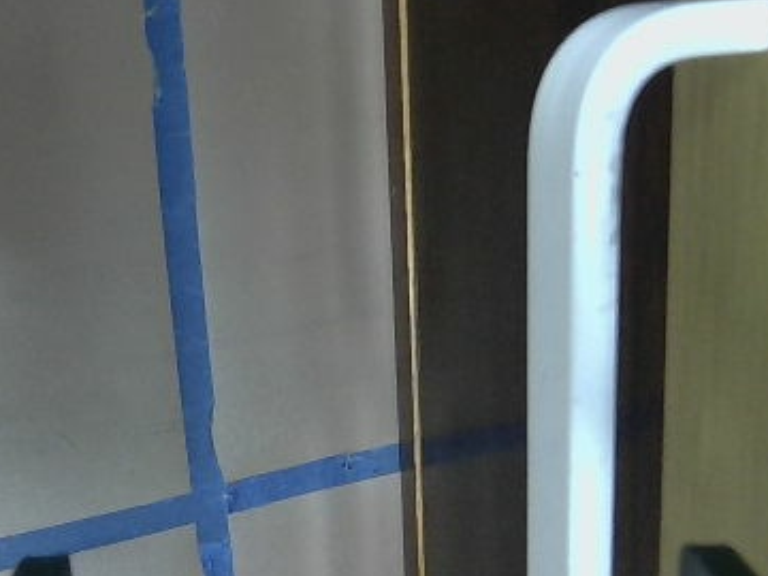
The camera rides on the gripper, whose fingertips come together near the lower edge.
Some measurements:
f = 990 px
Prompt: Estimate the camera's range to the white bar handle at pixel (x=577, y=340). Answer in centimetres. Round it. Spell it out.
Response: fourteen centimetres

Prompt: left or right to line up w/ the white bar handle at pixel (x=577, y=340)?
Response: right

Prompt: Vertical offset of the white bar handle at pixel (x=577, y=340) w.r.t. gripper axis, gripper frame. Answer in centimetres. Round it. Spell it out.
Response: up: four centimetres

